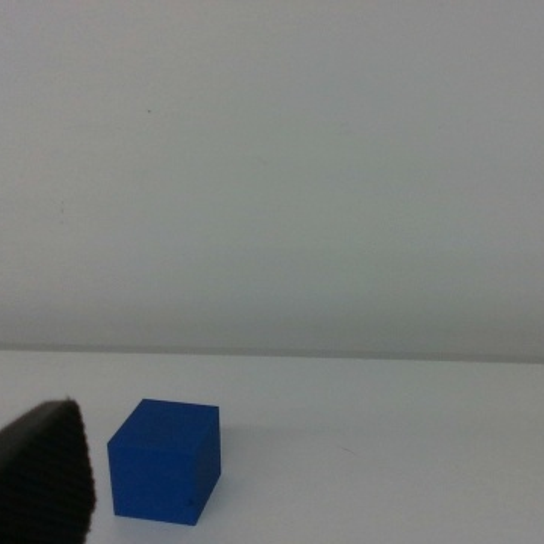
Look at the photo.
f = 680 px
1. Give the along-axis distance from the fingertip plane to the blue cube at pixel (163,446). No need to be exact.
about 24 cm
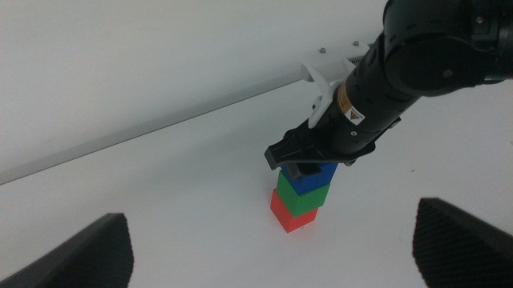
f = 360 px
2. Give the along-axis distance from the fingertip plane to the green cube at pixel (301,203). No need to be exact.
about 31 cm
